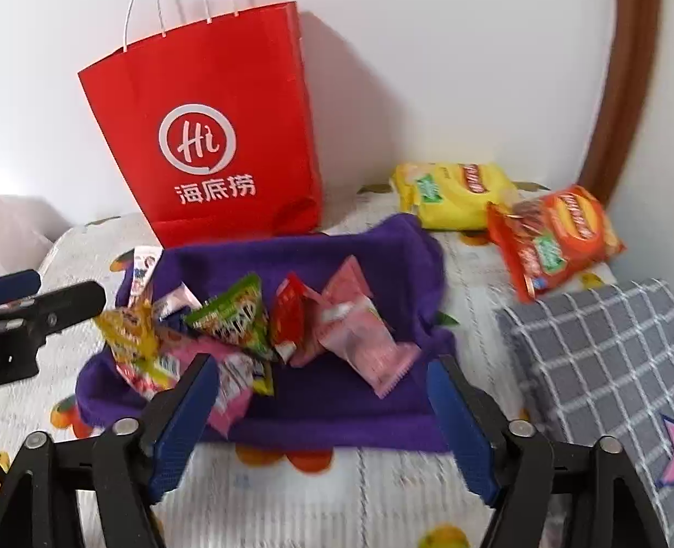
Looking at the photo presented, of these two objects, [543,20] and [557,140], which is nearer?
[543,20]

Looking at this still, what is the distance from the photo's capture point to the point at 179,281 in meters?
0.372

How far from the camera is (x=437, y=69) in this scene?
365mm

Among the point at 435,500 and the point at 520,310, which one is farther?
the point at 520,310

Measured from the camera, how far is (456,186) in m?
0.398

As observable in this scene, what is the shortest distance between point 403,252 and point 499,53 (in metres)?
0.304

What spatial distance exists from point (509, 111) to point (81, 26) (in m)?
0.608

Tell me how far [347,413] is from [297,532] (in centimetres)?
11.0

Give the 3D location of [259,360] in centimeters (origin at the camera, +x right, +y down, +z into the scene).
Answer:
(-6.4, 7.2, 27.2)

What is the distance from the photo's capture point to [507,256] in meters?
0.343

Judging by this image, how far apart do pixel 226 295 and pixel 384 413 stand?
16.3 centimetres

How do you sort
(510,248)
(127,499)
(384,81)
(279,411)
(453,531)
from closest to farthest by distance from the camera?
(127,499) < (453,531) < (279,411) < (510,248) < (384,81)

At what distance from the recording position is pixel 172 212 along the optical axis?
1.247ft

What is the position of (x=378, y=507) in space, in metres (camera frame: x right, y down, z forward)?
(0.034, 0.178, 0.215)

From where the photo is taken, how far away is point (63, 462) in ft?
0.181

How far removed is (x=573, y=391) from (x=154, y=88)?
470mm

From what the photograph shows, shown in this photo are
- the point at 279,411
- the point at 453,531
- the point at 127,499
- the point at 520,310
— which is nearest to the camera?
the point at 127,499

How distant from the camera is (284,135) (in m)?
0.316

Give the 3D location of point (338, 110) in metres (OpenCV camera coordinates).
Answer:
(0.003, -0.214, 0.410)

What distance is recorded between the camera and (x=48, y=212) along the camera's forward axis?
0.482 m

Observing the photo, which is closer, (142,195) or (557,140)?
(142,195)

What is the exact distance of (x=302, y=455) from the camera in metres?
0.247

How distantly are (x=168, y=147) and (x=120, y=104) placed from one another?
7.3 cm
